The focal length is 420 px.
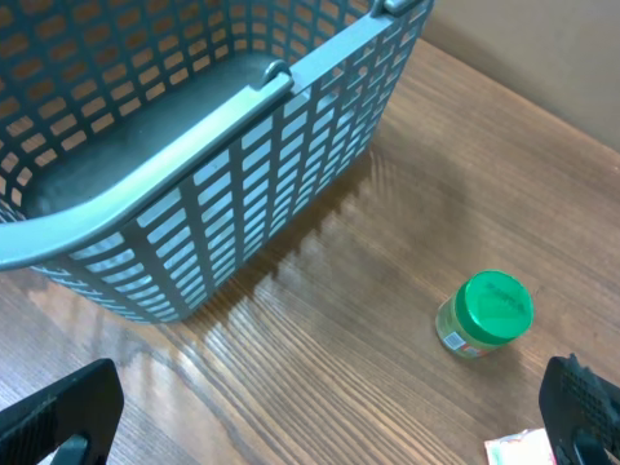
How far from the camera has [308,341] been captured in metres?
0.428

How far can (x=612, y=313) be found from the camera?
1.533 feet

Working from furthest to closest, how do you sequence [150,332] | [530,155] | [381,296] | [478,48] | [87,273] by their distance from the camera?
[478,48] → [530,155] → [381,296] → [150,332] → [87,273]

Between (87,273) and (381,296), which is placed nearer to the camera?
(87,273)

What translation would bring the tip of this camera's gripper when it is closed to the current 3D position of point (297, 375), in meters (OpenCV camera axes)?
(-0.016, 0.106, 0.317)

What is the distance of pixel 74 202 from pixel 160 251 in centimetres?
26.8

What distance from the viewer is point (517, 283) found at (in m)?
0.383

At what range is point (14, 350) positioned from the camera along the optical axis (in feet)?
1.331

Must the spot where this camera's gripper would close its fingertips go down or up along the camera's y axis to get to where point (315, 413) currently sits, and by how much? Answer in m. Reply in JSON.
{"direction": "down", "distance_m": 0.138}

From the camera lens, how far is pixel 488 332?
35.9 cm

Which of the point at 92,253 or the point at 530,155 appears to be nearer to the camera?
the point at 92,253

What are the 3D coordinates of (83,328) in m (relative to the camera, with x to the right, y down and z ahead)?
(-0.221, 0.094, 0.420)

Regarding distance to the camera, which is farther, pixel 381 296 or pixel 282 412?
pixel 381 296

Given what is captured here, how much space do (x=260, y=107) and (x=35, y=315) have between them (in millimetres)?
358

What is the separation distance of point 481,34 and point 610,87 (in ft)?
0.648

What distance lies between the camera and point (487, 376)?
422mm

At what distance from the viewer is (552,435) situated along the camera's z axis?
0.088 metres

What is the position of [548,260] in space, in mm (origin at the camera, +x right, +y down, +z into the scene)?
(292, 34, 495)

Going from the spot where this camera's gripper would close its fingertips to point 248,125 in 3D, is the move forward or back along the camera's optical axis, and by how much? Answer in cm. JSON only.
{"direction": "forward", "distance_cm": 10.7}

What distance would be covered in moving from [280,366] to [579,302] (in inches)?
13.85

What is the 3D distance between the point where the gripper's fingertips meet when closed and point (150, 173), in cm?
12.5

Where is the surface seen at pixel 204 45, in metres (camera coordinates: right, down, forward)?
(-0.136, -0.242, 0.550)

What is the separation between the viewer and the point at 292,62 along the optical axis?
56.8 cm

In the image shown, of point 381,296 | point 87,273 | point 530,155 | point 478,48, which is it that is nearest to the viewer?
point 87,273

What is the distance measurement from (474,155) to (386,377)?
0.331 meters

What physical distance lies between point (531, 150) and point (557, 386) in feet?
1.911

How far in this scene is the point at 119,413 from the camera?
3.82 inches
